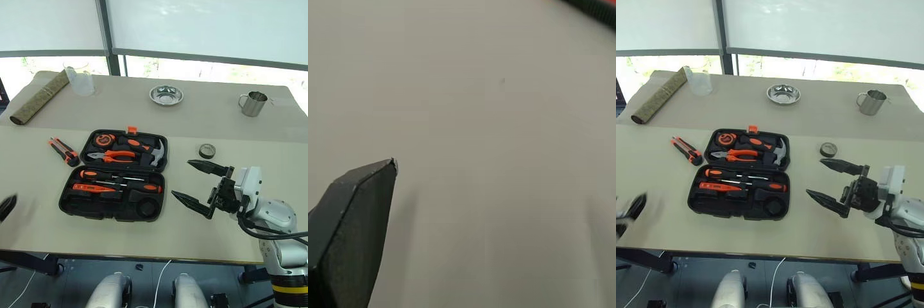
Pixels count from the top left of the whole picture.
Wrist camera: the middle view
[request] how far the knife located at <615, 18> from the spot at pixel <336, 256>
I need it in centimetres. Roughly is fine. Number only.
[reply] 24
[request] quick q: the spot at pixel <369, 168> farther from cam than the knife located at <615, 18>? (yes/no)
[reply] No.
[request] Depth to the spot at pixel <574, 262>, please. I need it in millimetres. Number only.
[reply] 129
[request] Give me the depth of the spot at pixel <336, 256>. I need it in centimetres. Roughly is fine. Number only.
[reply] 6
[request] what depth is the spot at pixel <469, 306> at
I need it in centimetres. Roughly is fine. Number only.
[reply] 12
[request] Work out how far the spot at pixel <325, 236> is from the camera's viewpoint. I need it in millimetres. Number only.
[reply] 63
